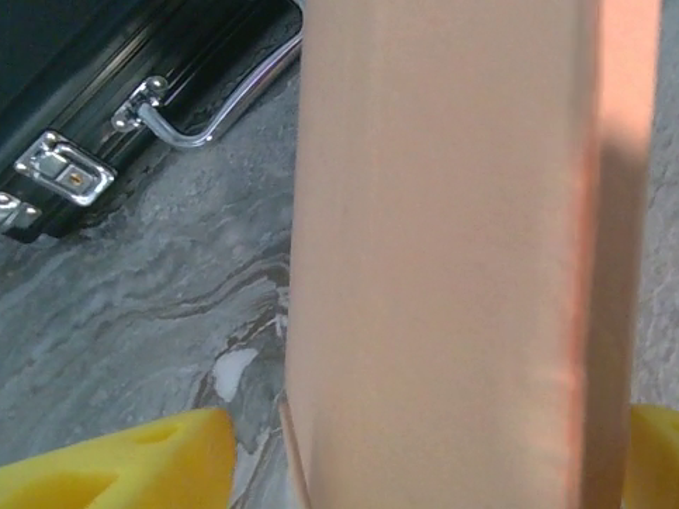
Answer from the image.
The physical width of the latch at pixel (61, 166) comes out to 1 in.
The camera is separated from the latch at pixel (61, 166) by 11 in.
